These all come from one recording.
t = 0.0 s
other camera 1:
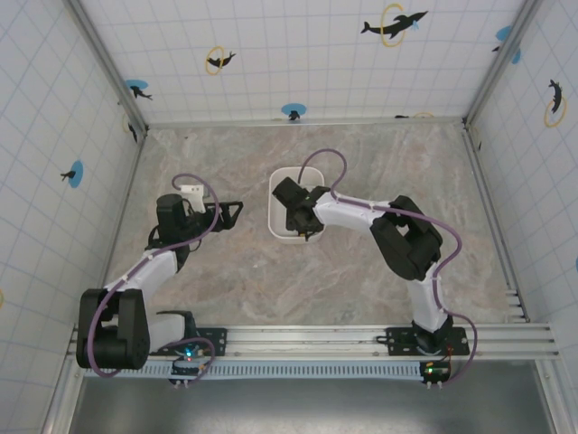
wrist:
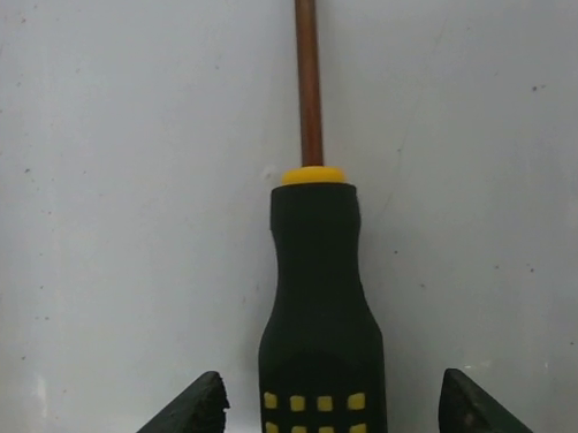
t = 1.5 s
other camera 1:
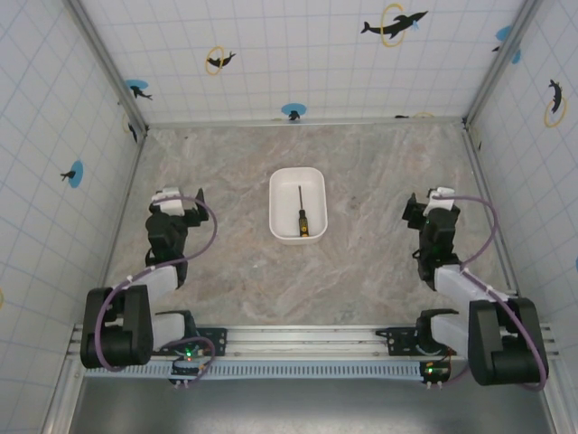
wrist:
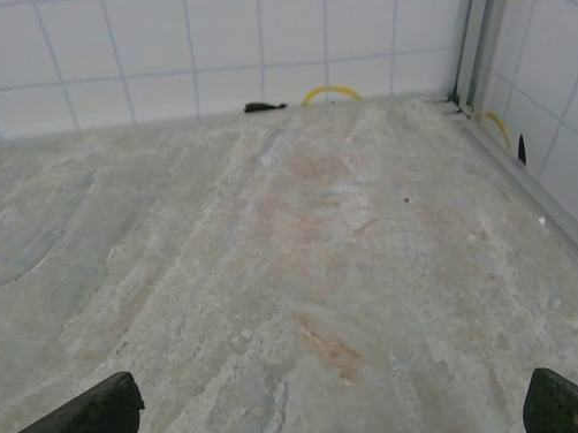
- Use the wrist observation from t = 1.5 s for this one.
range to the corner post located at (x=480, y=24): 0.478 meters
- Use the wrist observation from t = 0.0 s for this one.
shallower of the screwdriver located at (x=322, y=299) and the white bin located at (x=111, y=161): The screwdriver
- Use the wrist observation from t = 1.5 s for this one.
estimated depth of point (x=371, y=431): 0.215 meters
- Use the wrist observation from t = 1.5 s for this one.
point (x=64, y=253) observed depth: 0.332 meters
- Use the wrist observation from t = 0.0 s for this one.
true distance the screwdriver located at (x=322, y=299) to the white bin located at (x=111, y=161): 0.065 meters
